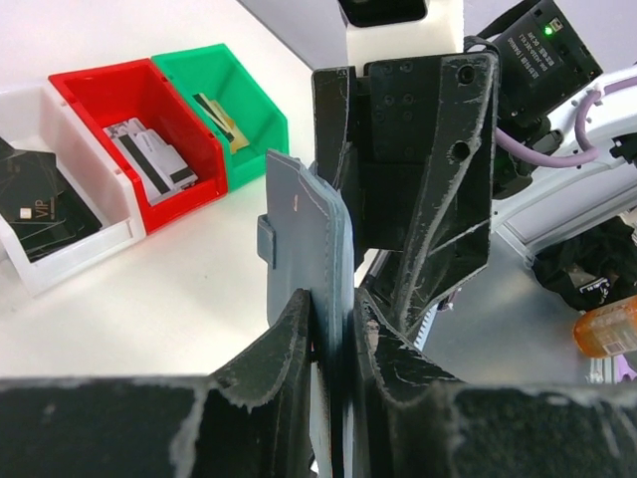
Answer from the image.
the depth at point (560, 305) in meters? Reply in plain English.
Point (560, 305) sits 0.891 meters from the camera.
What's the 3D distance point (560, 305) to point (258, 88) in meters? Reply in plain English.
The estimated distance from point (258, 88) to point (560, 305) is 0.754 meters.
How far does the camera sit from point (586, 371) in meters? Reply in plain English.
Looking through the camera, point (586, 371) is about 0.828 meters away.
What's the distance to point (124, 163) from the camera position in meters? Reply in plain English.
The z-distance from the camera to point (124, 163) is 0.439 meters.
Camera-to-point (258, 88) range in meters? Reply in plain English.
Point (258, 88) lies at roughly 0.598 meters from the camera.
